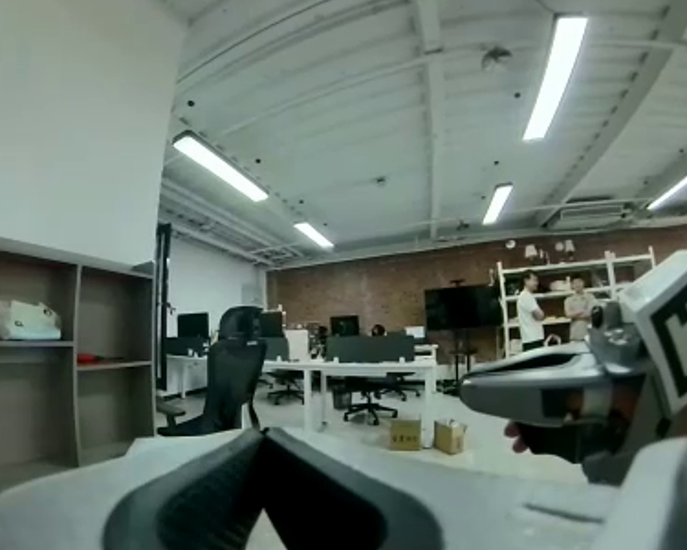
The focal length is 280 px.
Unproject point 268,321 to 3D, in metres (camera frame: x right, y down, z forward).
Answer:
(-0.793, 0.503, 2.858)

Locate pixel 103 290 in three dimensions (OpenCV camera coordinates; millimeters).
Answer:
(-737, 38, 649)

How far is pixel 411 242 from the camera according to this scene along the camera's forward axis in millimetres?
5287

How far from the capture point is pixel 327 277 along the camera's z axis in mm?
5333

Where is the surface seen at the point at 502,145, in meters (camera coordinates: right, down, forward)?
(1.792, -1.396, 2.882)

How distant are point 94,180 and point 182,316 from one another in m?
3.046

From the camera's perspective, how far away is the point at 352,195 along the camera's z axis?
3.801 m

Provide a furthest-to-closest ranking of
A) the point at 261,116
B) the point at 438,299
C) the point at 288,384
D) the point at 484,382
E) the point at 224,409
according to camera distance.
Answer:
the point at 438,299 → the point at 288,384 → the point at 261,116 → the point at 224,409 → the point at 484,382

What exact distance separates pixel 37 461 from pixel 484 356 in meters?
5.588

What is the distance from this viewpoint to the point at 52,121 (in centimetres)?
49.2

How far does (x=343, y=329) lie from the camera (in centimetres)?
474.8

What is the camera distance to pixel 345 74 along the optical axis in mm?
1871

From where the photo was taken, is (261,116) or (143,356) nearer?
(143,356)

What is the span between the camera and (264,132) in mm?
2358

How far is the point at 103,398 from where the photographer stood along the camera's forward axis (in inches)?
23.17

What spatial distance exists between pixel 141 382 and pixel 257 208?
11.019ft

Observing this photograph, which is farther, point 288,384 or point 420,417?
point 288,384

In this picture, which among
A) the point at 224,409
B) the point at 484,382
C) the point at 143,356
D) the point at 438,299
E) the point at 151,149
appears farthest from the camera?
the point at 438,299

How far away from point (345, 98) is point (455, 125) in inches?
44.95

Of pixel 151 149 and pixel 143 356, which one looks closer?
pixel 143 356

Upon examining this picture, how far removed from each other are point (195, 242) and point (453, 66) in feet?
13.523

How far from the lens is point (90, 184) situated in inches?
24.84

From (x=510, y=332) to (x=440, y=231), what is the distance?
2.131 meters
